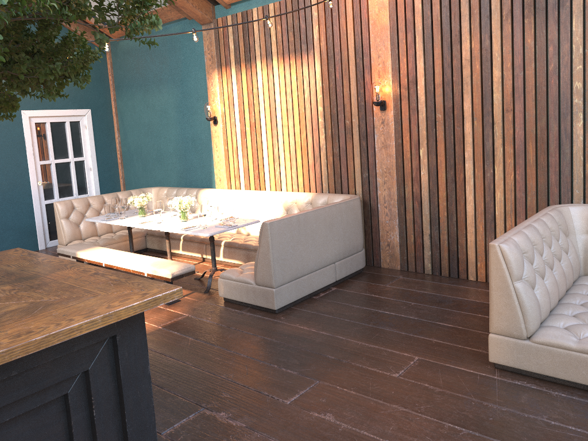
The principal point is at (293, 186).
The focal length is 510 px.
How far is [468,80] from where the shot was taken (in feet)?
16.2

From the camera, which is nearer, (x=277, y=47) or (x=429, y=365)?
(x=429, y=365)

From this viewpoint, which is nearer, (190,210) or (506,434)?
(506,434)

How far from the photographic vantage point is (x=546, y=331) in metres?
3.17

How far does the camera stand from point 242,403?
3.16 m

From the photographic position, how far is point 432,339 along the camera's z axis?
3.89m

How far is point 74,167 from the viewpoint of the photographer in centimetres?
855

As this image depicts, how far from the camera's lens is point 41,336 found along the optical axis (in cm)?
183

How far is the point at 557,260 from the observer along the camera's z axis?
12.5 ft

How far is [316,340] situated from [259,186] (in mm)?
3241

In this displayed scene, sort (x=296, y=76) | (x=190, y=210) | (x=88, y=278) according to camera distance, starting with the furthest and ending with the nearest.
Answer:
(x=190, y=210) > (x=296, y=76) > (x=88, y=278)

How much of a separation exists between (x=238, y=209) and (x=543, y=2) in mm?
4278

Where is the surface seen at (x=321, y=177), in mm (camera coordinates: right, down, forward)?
(343, -112, 6263)

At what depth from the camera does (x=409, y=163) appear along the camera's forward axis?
17.9 feet

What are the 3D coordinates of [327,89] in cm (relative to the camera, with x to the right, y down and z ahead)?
(40, -115, 601)

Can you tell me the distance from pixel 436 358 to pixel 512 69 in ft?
9.00

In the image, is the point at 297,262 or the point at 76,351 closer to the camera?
the point at 76,351

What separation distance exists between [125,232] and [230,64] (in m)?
2.87

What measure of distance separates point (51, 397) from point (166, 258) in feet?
16.3

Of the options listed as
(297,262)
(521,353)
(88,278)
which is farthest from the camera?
(297,262)

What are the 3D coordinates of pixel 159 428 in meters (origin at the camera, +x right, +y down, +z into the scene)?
(-0.78, 1.41, 2.95)

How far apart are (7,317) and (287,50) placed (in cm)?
492

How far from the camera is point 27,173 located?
26.1ft
